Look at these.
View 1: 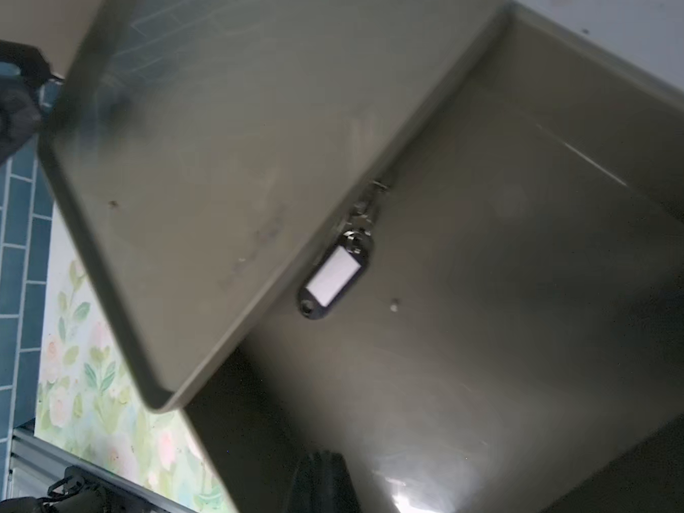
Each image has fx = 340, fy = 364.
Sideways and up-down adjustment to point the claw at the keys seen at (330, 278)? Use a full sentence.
The sideways and vertical offset from the gripper's axis to the keys seen at (330, 278) is 0.8 cm to the right and 0.6 cm up.
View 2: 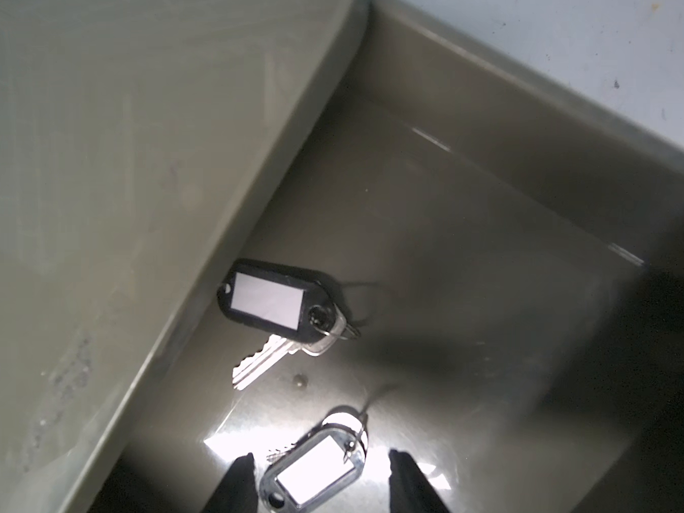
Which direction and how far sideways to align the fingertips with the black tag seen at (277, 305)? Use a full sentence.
The TCP must translate sideways to align with the black tag seen at (277, 305), by 1.5 cm to the left.
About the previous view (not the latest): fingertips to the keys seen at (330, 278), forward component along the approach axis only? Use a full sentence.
Ignoring sideways offset, the keys seen at (330, 278) are ahead of the fingertips along the tool axis by 9.5 cm.
